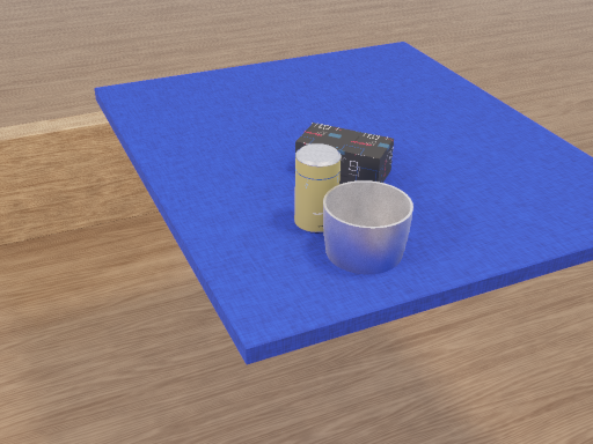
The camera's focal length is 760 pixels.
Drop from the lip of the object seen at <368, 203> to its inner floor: 8 centimeters
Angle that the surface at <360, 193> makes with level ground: 88°
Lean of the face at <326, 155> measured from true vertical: 89°
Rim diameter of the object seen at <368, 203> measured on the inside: 12 centimeters
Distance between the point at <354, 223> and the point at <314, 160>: 13 centimeters
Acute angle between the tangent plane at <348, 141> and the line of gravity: 90°
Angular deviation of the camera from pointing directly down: 57°
